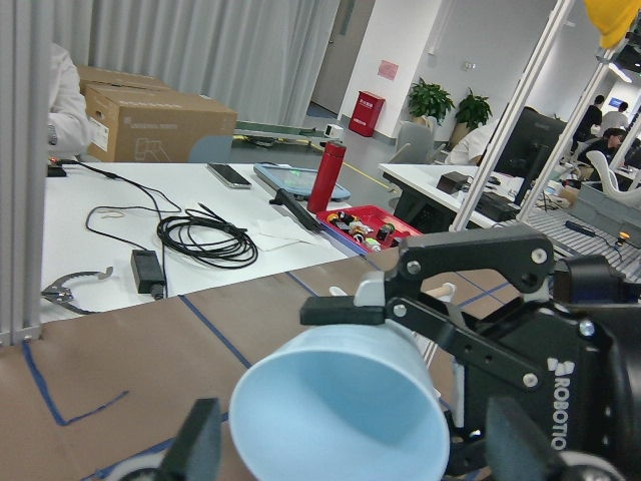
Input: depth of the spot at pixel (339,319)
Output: 206 millimetres
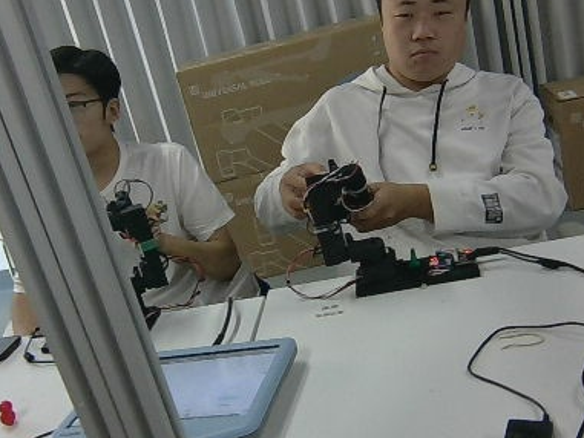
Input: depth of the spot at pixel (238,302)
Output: 1236 millimetres
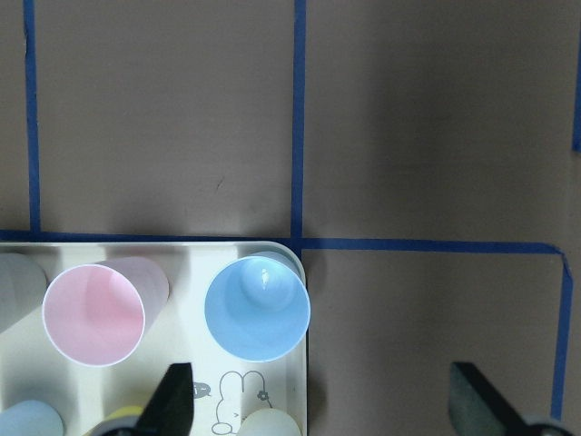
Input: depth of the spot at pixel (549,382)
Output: 372 millimetres
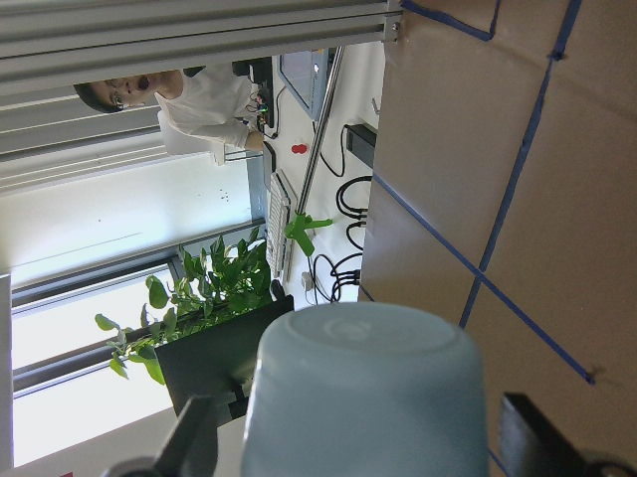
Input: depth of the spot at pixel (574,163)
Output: 390 millimetres
